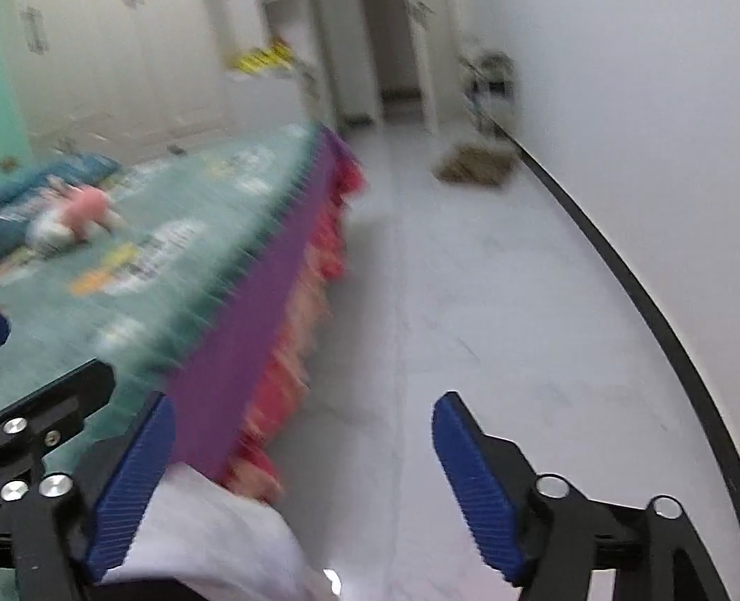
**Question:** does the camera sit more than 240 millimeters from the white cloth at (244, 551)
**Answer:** Yes

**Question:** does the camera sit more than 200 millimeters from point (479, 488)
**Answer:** No

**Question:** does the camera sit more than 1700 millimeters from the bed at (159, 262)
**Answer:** No

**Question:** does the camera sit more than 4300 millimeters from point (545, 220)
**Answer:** No

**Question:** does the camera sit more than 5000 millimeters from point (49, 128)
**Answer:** No

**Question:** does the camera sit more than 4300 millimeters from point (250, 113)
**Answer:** No

